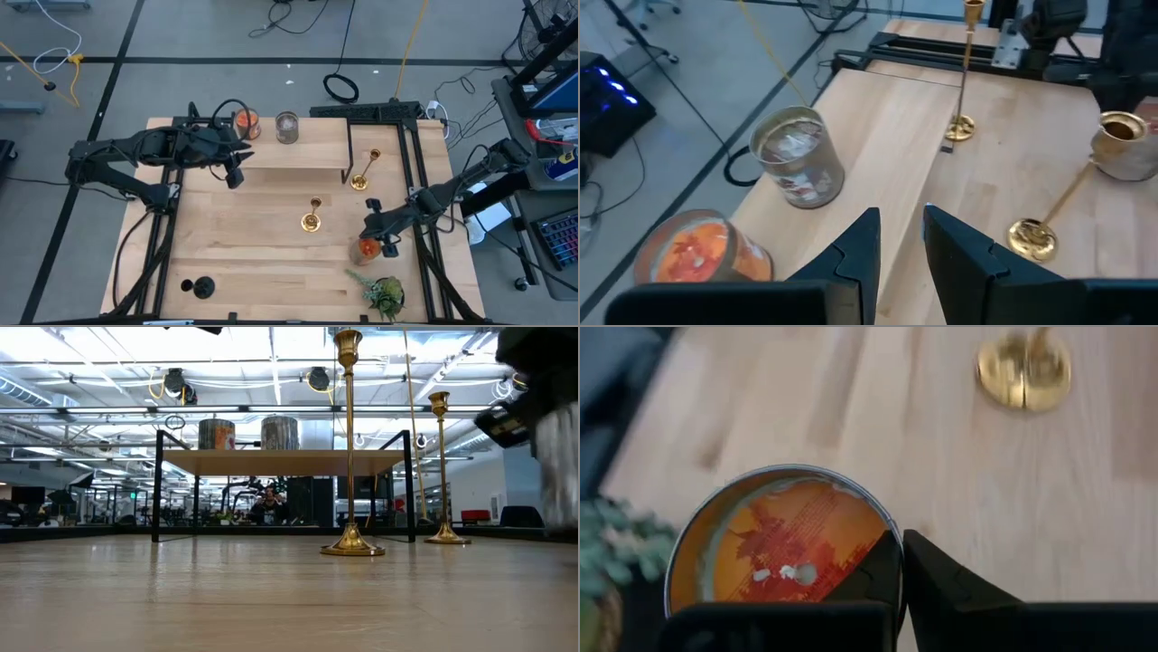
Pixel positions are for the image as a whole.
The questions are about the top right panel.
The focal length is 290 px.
Give the depth of the orange-filled jar at pixel x=702, y=253 relative to the camera.
(a) 6 inches (b) 10 inches
b
What left-right and up-down translation of the end effector aligns it with the orange-filled jar at pixel x=702, y=253, leaving depth alone?
(a) left: 6 inches, then up: 4 inches (b) right: 6 inches, then up: 4 inches (c) left: 6 inches, then down: 4 inches (d) right: 6 inches, then down: 4 inches
c
Quick check: fingertips to the silver-grey jar at pixel x=797, y=158, along the approach axis, how far?
(a) 4 inches (b) 2 inches (c) 6 inches
c
With respect to the gripper, is the silver-grey jar at pixel x=797, y=158 located on the left or on the right?
(a) left (b) right
a
